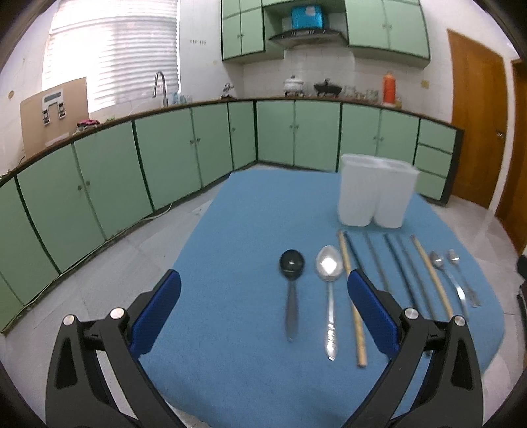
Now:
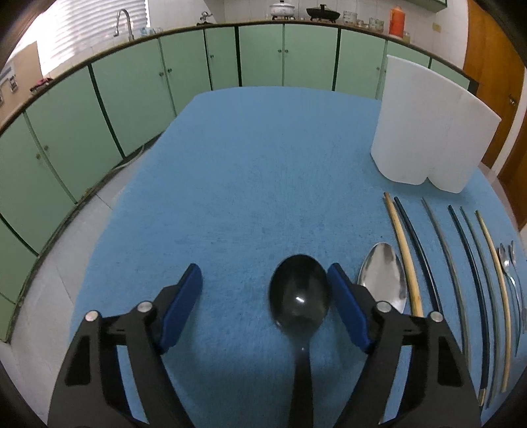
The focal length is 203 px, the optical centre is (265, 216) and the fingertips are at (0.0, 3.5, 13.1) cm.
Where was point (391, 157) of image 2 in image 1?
[346, 211]
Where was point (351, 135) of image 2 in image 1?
[327, 202]
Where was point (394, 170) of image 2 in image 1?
[348, 218]
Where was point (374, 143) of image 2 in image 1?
[338, 204]
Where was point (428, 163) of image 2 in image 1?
[367, 212]
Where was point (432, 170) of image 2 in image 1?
[373, 216]
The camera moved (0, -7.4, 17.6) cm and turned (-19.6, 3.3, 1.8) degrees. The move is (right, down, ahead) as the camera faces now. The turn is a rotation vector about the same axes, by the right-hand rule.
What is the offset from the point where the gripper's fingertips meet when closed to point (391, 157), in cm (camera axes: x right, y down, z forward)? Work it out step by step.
Same point in image 1: (346, 211)
Lens distortion: too large to triangulate
Estimated depth ~ 17.0 cm
Right of the camera ~ 12.7 cm
Down from the camera ~ -5.9 cm
Offset = (right, down, depth) - fingertips = (12.7, -5.9, 17.0) - (0.0, 3.5, 13.1) = (12.7, -9.4, 3.9) cm
Would the fingertips close on that exact spot? no
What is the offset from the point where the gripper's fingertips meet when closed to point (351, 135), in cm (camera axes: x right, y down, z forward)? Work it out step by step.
Same point in image 1: (327, 202)
Lens distortion: too large to triangulate
Estimated depth ~ 23.5 cm
Right of the camera ~ 11.4 cm
Down from the camera ~ -10.6 cm
Offset = (right, down, depth) - fingertips = (11.4, -10.6, 23.5) - (0.0, 3.5, 13.1) = (11.4, -14.1, 10.4) cm
Would the fingertips close on that exact spot? no
